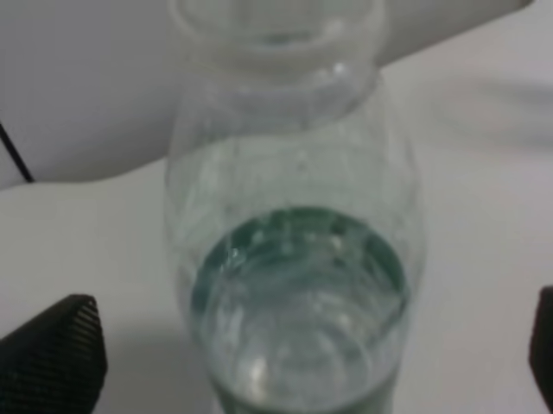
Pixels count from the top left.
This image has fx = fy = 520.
Distance, the spot at pixel [452, 188] to the spot at pixel [149, 341] in inches? Use a full sentence. Answer: distance from the spot at pixel [452, 188] to the spot at pixel [149, 341] is roughly 5.2 in
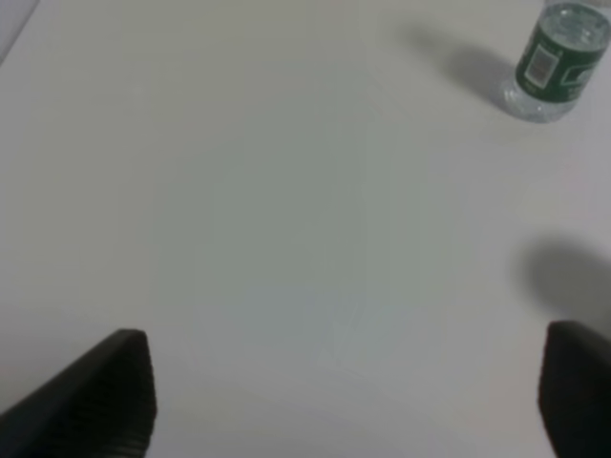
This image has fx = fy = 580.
Distance, the spot at pixel [15, 381] to the spot at pixel [383, 428] in inches? Use a full sentence. Answer: distance from the spot at pixel [15, 381] to the spot at pixel [383, 428] is roughly 7.7 in
